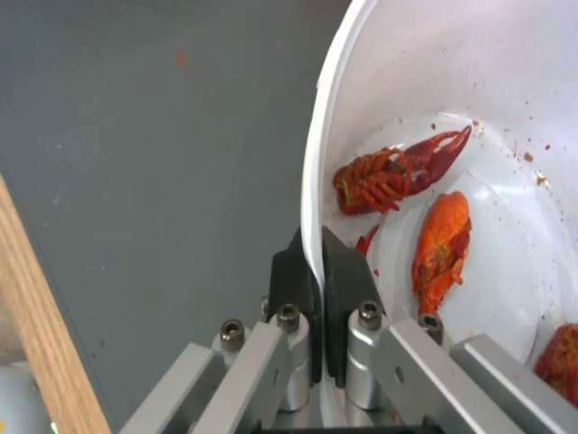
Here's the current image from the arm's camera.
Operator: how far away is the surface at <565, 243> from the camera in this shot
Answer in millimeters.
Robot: 182 mm.
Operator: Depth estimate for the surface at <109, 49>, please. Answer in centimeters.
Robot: 20.3 cm.
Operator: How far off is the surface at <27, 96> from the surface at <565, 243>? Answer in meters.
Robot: 0.352 m.
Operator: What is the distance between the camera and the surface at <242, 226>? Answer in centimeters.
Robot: 18.5 cm.
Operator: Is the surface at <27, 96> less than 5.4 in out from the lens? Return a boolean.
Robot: False
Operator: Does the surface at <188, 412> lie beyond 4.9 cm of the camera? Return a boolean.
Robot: True
